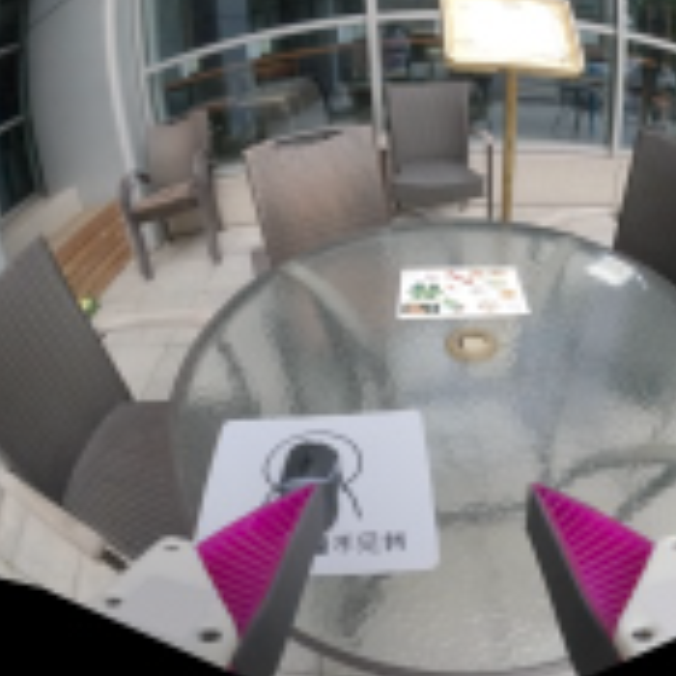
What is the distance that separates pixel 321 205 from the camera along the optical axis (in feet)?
4.94

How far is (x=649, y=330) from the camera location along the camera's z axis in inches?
21.65

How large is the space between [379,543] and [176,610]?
0.36m

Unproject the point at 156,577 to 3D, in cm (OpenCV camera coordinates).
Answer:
(-5.0, 6.1, 8.9)

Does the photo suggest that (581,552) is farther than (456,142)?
No

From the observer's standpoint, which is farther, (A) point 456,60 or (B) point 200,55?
(B) point 200,55

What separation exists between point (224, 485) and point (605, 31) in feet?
10.82

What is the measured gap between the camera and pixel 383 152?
2112mm

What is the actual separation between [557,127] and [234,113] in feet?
9.18

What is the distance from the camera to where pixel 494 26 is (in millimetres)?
920

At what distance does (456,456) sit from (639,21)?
4.47 m

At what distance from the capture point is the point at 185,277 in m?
2.63

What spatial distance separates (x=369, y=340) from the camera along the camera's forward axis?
2.134 feet

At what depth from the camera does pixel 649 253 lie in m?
1.10

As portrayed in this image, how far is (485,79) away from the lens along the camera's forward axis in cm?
316.5

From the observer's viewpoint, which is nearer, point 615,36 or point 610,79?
point 615,36

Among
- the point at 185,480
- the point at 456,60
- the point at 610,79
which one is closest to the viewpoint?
the point at 185,480

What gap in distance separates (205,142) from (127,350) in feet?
5.05

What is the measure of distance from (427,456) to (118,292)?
2833mm

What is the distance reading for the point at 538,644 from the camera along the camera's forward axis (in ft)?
0.89

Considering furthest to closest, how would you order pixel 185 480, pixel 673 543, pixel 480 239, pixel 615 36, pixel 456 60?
pixel 615 36
pixel 456 60
pixel 480 239
pixel 185 480
pixel 673 543

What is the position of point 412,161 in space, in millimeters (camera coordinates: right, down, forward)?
(446, -1127, 2505)

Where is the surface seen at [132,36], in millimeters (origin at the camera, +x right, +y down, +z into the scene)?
(-1693, -2182, 2221)
